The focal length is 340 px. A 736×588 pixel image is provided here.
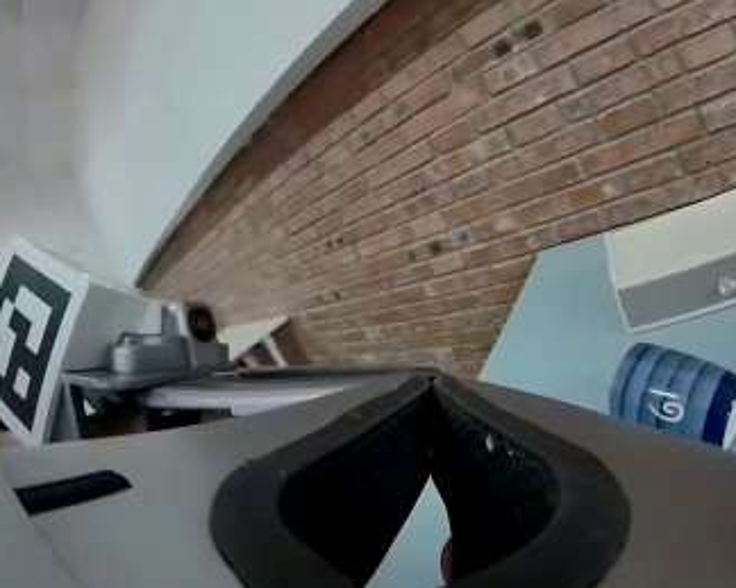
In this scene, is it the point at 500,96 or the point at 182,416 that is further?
the point at 500,96

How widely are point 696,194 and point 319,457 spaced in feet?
2.409

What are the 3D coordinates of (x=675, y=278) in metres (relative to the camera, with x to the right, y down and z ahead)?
(0.322, 0.000, 0.280)

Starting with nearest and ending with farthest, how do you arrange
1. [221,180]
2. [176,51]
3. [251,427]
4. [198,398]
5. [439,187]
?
[251,427], [198,398], [439,187], [176,51], [221,180]

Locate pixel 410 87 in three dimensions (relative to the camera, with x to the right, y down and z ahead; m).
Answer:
(0.085, -0.468, 0.684)

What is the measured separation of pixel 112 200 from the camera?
2337 millimetres

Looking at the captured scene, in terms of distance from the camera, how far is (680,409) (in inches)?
7.20

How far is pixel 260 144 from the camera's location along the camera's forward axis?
112.1 cm

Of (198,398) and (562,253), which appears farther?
(562,253)

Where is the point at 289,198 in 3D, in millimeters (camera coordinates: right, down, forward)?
(-278, -321, 1161)

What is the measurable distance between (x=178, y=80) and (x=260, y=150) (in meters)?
0.416

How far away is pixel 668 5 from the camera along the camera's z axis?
0.972 feet

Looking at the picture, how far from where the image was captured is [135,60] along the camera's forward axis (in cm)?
119.7

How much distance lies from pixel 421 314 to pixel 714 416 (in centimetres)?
88.8

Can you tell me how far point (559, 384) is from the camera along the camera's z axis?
362mm

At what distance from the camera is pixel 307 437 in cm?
7.4

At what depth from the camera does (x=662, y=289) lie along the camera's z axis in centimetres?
29.4

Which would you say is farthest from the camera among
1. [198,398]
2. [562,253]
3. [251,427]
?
[562,253]

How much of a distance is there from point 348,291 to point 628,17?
109.3 cm

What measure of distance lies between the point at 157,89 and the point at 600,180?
158.4 cm

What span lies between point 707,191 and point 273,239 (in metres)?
1.360

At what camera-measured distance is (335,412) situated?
8.7 centimetres

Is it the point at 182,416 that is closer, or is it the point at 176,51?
the point at 182,416
